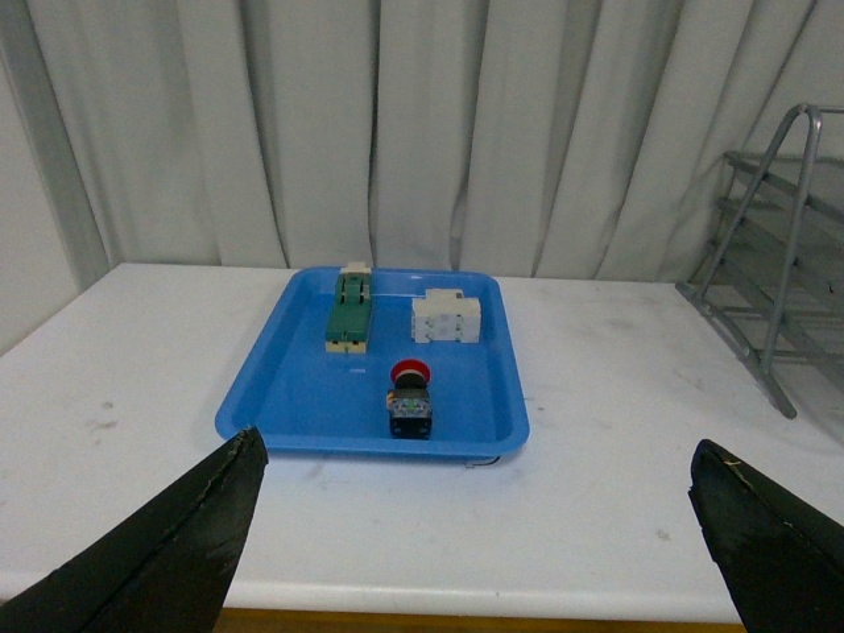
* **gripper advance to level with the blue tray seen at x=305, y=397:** 32.8cm
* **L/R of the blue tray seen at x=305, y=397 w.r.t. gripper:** Left
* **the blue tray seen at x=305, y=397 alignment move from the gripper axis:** 12.0cm to the left; 24.6cm down
